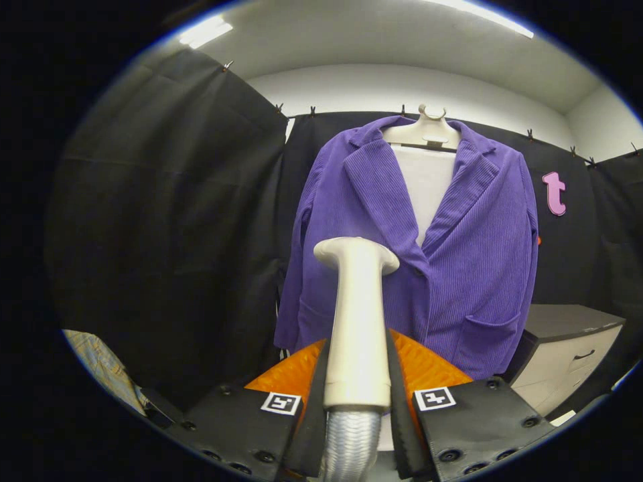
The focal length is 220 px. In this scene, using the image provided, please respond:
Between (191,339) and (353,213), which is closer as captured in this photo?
(353,213)

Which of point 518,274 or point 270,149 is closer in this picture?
point 518,274

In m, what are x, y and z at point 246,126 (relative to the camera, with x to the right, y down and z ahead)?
(-0.403, -0.654, 0.914)

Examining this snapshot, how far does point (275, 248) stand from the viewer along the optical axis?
120.6 cm

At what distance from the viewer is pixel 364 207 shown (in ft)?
1.056

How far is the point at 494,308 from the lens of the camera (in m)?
0.244

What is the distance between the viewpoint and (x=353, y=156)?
345 mm

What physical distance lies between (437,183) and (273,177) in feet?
3.308

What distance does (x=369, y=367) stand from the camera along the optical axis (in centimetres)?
8.3

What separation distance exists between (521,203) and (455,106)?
179.8 cm

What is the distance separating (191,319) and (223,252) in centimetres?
35.0

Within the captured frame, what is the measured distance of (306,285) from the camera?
340 mm

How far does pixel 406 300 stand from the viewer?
286 mm

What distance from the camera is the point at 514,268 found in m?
0.243

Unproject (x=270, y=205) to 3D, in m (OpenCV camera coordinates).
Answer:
(-0.283, -0.222, 1.163)

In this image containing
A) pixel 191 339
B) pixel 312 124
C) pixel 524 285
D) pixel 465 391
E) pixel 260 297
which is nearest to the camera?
pixel 465 391

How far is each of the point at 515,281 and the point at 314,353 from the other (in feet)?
1.087

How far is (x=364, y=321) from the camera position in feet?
0.369

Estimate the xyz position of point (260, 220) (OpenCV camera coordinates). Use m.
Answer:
(-0.315, -0.121, 1.099)

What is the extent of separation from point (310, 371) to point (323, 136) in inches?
53.03

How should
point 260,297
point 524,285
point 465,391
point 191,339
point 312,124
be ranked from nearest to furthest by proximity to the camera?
point 465,391 → point 524,285 → point 191,339 → point 260,297 → point 312,124

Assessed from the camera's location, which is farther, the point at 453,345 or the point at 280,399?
the point at 453,345

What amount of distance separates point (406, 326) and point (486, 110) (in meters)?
2.167
